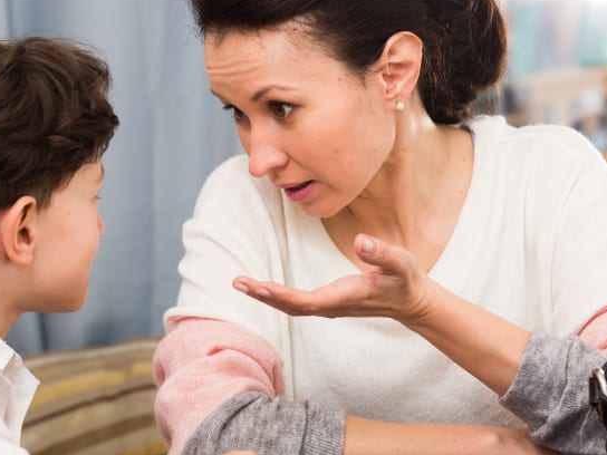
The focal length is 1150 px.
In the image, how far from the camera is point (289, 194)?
135 centimetres

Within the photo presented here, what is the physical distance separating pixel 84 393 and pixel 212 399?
0.91m

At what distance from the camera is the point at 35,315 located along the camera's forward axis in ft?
7.39

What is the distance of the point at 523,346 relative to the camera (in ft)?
3.78

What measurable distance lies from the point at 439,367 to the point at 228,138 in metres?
1.01

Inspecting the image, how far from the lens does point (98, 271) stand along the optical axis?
2263 mm

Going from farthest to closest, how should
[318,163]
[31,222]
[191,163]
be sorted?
[191,163] → [318,163] → [31,222]

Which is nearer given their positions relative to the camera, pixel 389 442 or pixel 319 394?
pixel 389 442

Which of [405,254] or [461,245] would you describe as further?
[461,245]

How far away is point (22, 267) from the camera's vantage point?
1036 millimetres

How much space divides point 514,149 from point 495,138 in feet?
0.11

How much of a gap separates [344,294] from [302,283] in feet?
1.33

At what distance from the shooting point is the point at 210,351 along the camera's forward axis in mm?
1233

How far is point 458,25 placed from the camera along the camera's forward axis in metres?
1.44

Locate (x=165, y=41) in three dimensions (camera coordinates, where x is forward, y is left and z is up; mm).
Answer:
(2251, 272, 367)

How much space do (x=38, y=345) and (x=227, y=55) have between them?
45.4 inches

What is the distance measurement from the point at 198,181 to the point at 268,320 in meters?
0.94

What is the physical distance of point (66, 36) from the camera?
7.39 feet

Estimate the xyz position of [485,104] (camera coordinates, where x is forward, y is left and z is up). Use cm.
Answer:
(192, -30, 20)

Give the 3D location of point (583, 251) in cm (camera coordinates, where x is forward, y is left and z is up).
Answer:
(133, -32, -3)

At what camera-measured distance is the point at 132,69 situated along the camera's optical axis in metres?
2.23

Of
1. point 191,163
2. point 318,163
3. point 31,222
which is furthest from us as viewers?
point 191,163

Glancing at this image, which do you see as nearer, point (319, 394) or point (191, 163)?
point (319, 394)
